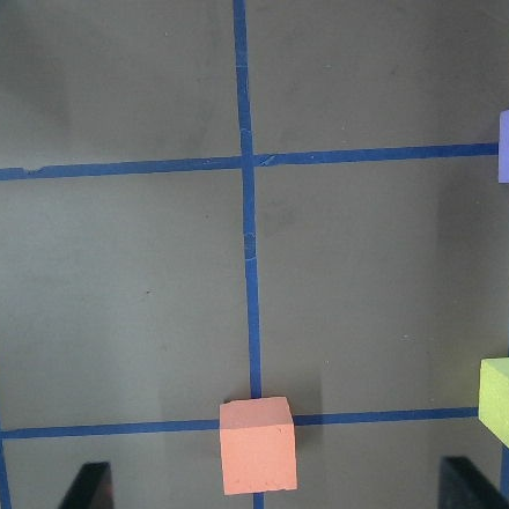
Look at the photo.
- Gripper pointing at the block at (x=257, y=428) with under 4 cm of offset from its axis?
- no
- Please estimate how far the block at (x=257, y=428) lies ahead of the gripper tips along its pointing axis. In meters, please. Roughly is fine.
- 0.26 m
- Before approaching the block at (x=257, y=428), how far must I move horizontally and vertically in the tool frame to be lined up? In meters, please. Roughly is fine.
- right: 0.01 m, down: 0.09 m
